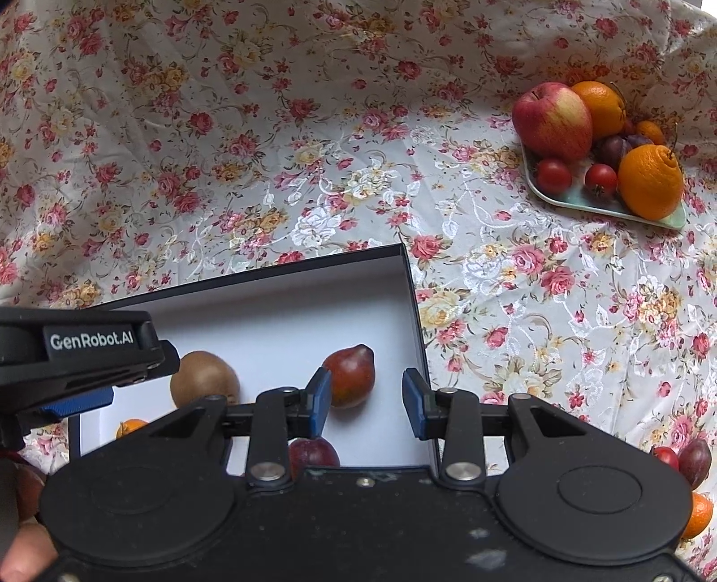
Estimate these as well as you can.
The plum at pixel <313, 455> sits 178 millimetres from the camera.
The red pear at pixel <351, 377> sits 192 millimetres from the camera.
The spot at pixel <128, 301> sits 235 millimetres from the camera.
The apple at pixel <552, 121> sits 213 millimetres from the camera.
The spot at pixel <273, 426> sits 73 millimetres from the camera.
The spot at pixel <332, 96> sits 310 millimetres from the camera.
